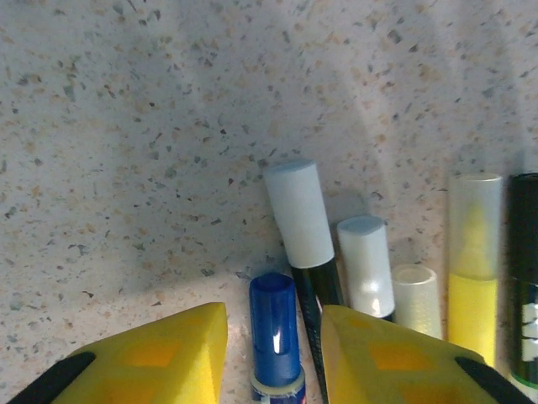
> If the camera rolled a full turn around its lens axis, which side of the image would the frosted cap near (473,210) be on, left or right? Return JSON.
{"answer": "right"}
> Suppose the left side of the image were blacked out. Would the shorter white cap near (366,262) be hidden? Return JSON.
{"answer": "no"}
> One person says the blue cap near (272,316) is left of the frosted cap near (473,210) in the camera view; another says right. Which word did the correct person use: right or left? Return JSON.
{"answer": "left"}
